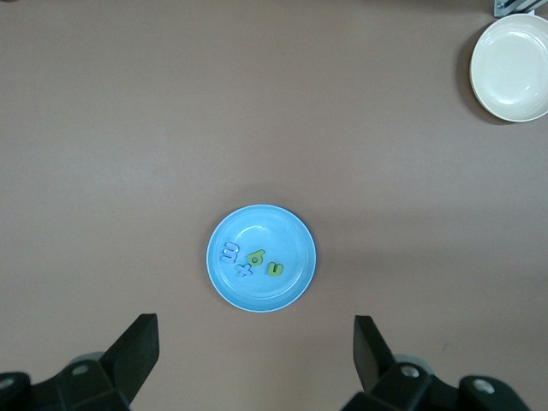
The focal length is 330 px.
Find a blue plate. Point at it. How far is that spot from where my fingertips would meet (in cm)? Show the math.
Where the fingertips would meet: at (255, 334), depth ≈ 16.4 cm
Blue plate: at (261, 250), depth ≈ 62.5 cm
Ahead = object depth - fingertip depth = 62.5 - 16.4 = 46.1 cm
Right of the fingertips ≈ -1.8 cm
Down from the fingertips ≈ 1.5 cm
Total distance = sqrt(ahead^2 + right^2 + down^2) = sqrt(46.1^2 + (-1.8)^2 + 1.5^2) = 46.2 cm
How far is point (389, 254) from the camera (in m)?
0.65
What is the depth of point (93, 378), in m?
0.10
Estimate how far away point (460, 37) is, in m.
0.64
